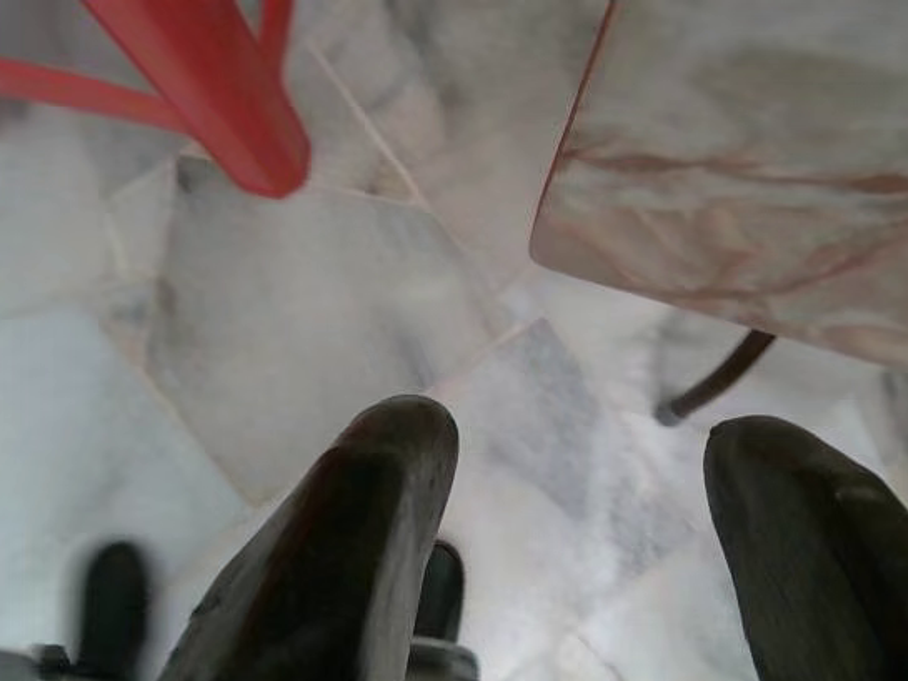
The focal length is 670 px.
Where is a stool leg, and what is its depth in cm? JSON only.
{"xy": [197, 50], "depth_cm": 44.8}
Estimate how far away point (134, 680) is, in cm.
59.2
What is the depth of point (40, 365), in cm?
62.1
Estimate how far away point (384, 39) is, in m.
0.683
